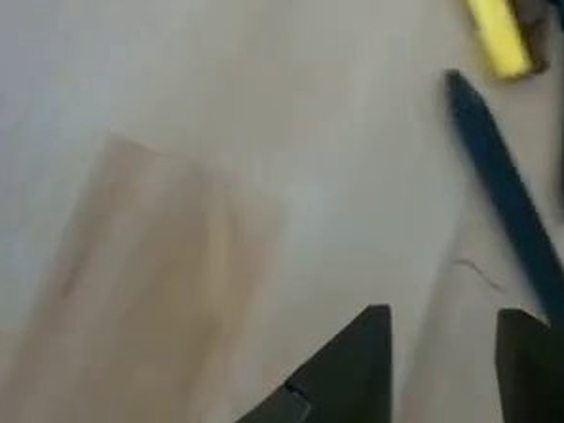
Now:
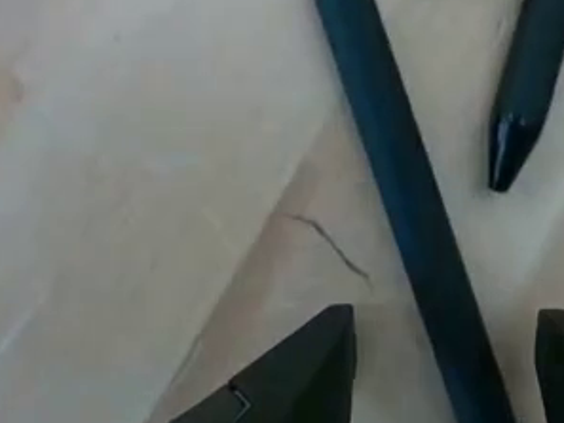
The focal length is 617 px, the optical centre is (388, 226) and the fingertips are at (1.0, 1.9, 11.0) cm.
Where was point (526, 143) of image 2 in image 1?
out of view
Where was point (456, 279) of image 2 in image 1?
[558, 281]
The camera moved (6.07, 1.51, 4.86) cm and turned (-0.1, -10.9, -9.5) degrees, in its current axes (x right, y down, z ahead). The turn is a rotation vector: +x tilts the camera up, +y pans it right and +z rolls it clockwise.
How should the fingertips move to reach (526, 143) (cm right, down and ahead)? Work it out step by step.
Match in image 1: out of view, so can't triangulate
Estimated depth ≈ 10.1 cm
Right of the camera = (x - centre x) × depth / focal length = (526 - 388) × 10.1 / 617 = 2.3 cm
Down from the camera = (y - centre y) × depth / focal length = (143 - 226) × 10.1 / 617 = -1.4 cm
From the fingertips = (right, down, depth) - fingertips = (2.3, -1.4, 10.1) - (1.0, 1.9, 11.0) = (1.3, -3.3, -0.9) cm
Would the fingertips close on that exact spot? no
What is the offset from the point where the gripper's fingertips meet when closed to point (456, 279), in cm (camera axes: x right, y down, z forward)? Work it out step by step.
Match in image 1: (558, 281)
Lens distortion: small
With the camera's turn undone = (558, 281) rotated by (0.1, 10.9, 9.5) degrees = (680, 323)
Shift in x = 680 - 456 = 224 px
Pixels from centre = 680 - 388 = 292 px
Depth = (focal length × move right - pixels from centre × move ahead) / shift = (617 × 6.07 - 292 × 4.86) / 224 = (3745.19 - 1419.12) / 224 = 2326.07 / 224 = 10.4 cm
Right of the camera = (x - centre x) × depth / focal length = (456 - 388) × 10.4 / 617 = 1.1 cm
Down from the camera = (y - centre y) × depth / focal length = (279 - 226) × 10.4 / 617 = 0.9 cm
From the fingertips = (right, down, depth) - fingertips = (1.1, 0.9, 10.4) - (1.0, 1.9, 11.0) = (0.1, -1.0, -0.6) cm
Would the fingertips close on that exact spot? maybe
